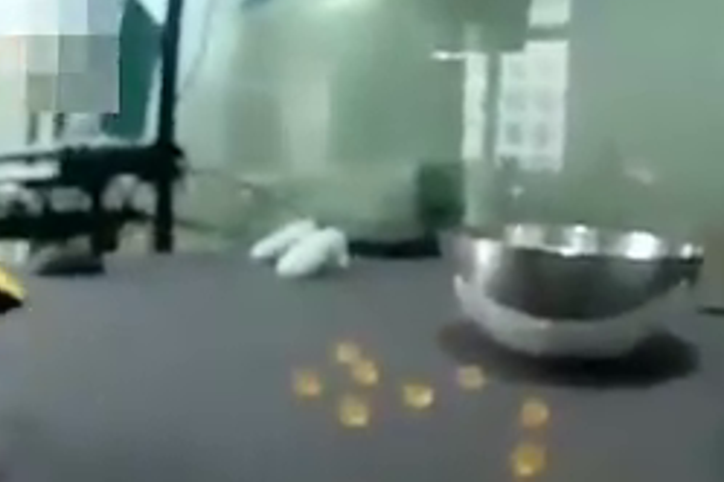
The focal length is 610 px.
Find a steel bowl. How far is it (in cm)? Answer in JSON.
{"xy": [556, 291], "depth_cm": 37.4}
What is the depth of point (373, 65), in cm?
107.0
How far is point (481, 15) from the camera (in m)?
0.90
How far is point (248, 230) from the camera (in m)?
1.42
